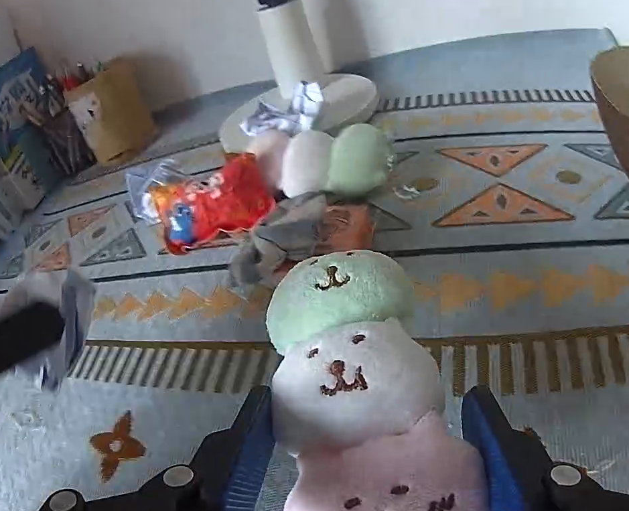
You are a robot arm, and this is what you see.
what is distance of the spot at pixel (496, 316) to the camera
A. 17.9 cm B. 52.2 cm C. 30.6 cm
A

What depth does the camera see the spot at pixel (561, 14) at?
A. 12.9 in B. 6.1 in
A

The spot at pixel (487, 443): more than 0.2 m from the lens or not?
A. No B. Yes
A

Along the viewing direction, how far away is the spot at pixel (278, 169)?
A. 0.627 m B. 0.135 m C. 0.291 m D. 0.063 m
C

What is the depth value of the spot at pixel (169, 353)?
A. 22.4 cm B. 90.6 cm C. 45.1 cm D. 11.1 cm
A

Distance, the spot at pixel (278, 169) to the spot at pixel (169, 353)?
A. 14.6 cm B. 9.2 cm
A

